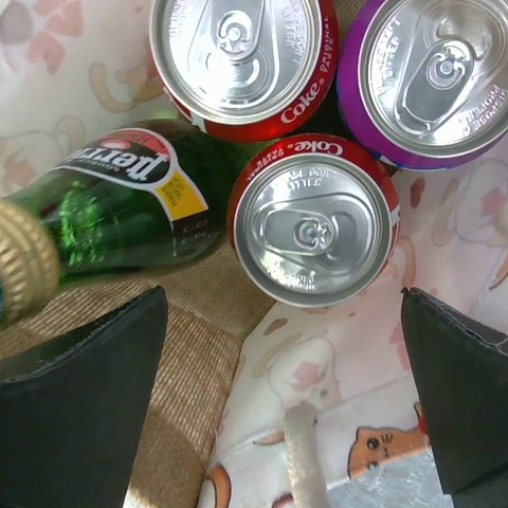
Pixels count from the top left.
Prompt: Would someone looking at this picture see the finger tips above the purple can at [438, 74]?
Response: No.

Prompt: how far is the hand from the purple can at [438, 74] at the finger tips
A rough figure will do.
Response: The distance separating the purple can at [438, 74] from the fingertips is 0.09 m.

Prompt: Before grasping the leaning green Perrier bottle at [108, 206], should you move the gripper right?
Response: no

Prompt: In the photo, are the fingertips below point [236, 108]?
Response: Yes.

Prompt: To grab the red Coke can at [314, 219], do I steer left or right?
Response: Compared with the jaws, the red Coke can at [314, 219] is off to the right.

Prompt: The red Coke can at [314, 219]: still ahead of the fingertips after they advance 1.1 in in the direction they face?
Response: no

